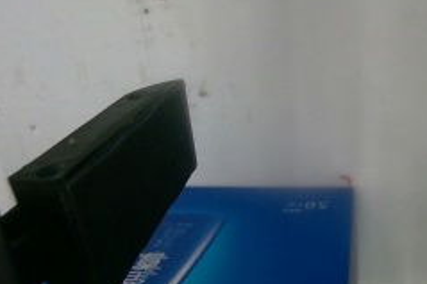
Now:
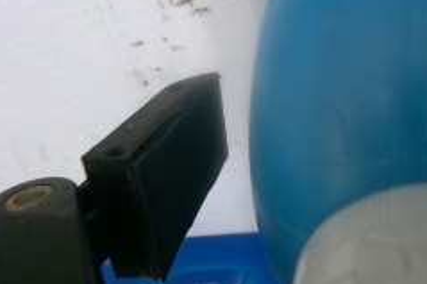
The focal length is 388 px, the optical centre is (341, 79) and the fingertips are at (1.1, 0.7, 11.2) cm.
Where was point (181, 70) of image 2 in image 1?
[186, 2]
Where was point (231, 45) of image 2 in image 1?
out of view
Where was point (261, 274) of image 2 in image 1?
[242, 221]
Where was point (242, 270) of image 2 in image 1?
[220, 216]
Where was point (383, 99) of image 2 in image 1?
out of view
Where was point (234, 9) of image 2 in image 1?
out of view
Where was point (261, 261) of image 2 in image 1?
[246, 210]
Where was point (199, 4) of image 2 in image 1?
out of view
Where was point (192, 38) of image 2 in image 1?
out of view
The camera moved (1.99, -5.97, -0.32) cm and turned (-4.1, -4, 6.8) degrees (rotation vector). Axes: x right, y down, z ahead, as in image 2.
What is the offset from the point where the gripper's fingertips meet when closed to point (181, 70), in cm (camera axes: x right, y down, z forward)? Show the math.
Match in image 1: (186, 2)
Lens distortion: small
With the camera's turn undone = (186, 2) rotated by (4.1, 4, -6.8) degrees = (205, -8)
Shift in y = -8 − 70 = -78 px
Pixels from centre = -8 − 79 = -87 px
Depth = (focal length × move down − pixels from centre × move ahead) ÷ shift = (388 × (-5.97) − (-87) × (-0.32)) ÷ (-78) = (-2316.36 − 27.84) ÷ (-78) = -2344.2 ÷ (-78) = 30.1 cm
Right of the camera = (x − centre x) × depth ÷ focal length = (181 − 341) × 30.1 ÷ 388 = -12.4 cm
Down from the camera = (y − centre y) × depth ÷ focal length = (70 − 79) × 30.1 ÷ 388 = -0.7 cm
Offset = (right, down, depth) − fingertips = (-12.4, -0.7, 30.1) − (1.1, 0.7, 11.2) = (-13.5, -1.4, 18.9) cm
Between the fingers? no
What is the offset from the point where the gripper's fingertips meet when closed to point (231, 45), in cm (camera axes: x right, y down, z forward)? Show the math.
Match in image 1: out of view, so can't triangulate
Depth by eye ≈ 28.7 cm
Right of the camera = (x − centre x) × depth ÷ focal length = (231 − 341) × 28.7 ÷ 388 = -8.1 cm
Down from the camera = (y − centre y) × depth ÷ focal length = (45 − 79) × 28.7 ÷ 388 = -2.5 cm
Offset = (right, down, depth) − fingertips = (-8.1, -2.5, 28.7) − (1.1, 0.7, 11.2) = (-9.2, -3.2, 17.5) cm
Between the fingers? no
